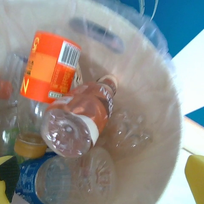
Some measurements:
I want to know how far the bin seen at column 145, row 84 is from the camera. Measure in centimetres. That's 25.5 centimetres.
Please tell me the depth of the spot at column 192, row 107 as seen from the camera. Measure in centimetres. Depth: 37.1 centimetres.
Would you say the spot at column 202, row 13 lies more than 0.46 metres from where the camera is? no
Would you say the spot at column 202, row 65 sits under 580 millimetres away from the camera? yes
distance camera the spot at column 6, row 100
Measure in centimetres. Somewhere near 22.8 centimetres.
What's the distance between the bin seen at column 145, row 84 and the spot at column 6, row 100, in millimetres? I'd say 202 millimetres.
